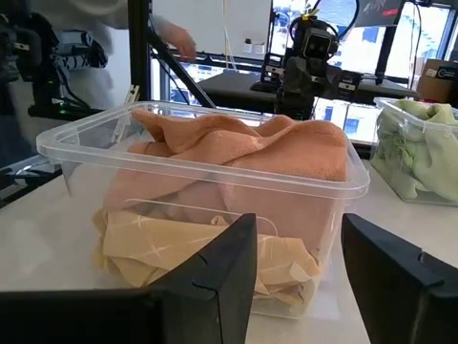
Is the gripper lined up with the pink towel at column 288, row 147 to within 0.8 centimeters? no
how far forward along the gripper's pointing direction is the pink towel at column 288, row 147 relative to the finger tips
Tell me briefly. Close to 16.9 centimeters.
